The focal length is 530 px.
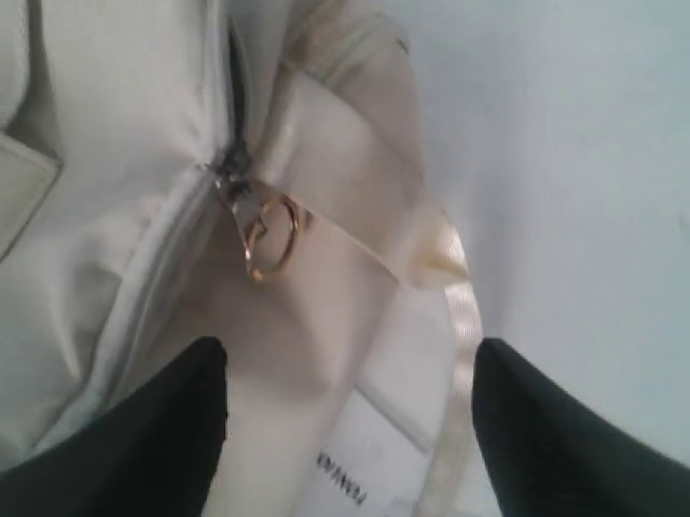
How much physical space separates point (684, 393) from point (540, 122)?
0.503ft

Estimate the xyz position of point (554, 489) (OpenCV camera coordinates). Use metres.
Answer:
(0.031, 0.037, 0.079)

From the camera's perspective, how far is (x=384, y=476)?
0.245 metres

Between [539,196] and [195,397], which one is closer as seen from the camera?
[195,397]

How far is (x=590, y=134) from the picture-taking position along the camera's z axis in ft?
0.964

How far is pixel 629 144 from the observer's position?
290 mm

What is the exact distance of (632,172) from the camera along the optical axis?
28.5 centimetres

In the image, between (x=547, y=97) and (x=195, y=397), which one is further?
(x=547, y=97)

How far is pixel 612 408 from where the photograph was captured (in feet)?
0.820

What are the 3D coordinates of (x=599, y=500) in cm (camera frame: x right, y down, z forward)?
(3.1, 3.2, 6.5)

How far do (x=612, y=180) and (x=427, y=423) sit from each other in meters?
0.160

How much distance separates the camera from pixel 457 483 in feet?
0.792

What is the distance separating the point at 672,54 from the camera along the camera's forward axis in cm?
30.6

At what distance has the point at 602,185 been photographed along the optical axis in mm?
284

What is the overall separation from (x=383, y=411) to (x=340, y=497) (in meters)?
0.042

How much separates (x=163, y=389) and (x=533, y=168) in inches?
9.75

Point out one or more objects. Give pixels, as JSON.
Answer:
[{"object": "gold ring", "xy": [271, 238]}]
